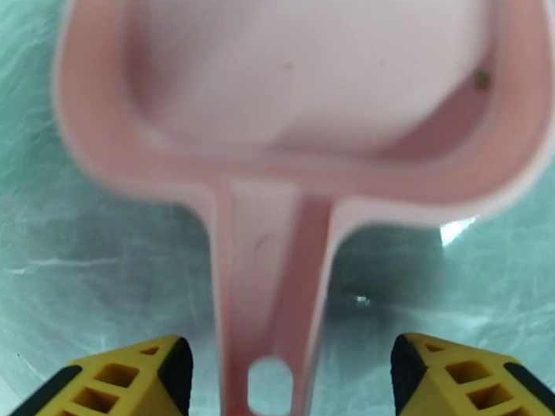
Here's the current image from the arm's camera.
**Question:** What distance lies between the pink dustpan and the tips of the gripper? I need it in inches. Tell me briefly.
**Answer:** 3.0 inches from the fingertips.

